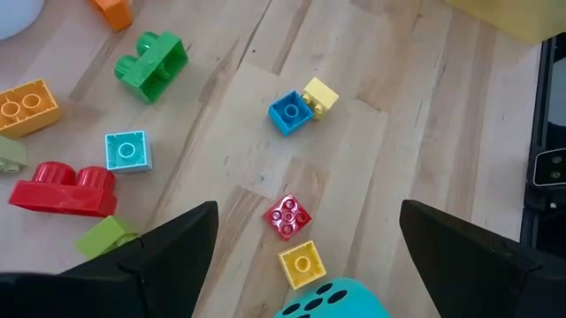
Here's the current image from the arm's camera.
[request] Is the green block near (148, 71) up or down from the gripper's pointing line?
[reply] up
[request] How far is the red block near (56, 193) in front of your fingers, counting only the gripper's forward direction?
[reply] 10.0 cm
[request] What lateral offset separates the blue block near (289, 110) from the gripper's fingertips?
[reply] 0.7 cm left
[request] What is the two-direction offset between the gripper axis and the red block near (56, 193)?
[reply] 18.8 cm left; 4.3 cm down
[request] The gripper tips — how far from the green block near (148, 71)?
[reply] 22.1 cm
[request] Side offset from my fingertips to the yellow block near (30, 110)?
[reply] 22.7 cm left
